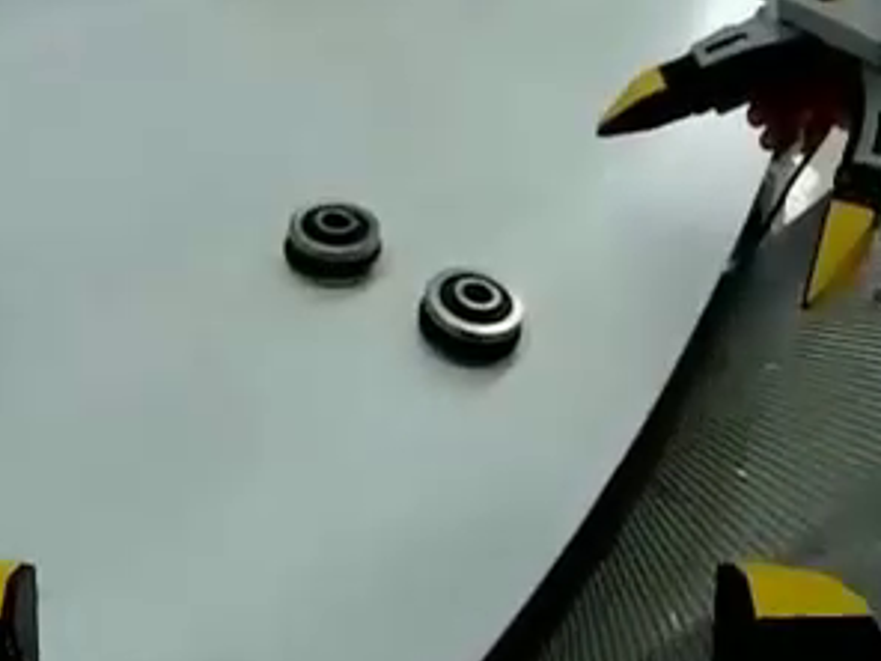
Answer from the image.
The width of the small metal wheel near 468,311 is 0.041 m.
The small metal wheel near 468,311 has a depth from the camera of 0.255 m.
